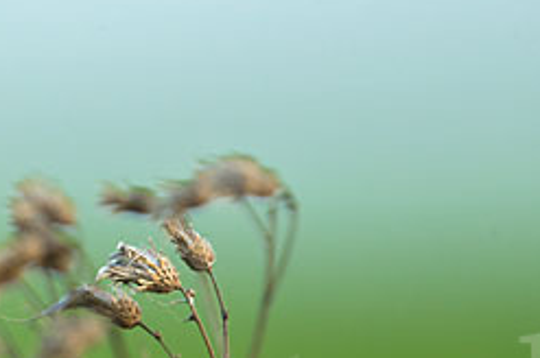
Query: Give me the range from the camera to the thistle-like seed head at 141,269.
Result: Approximately 18.6 inches.
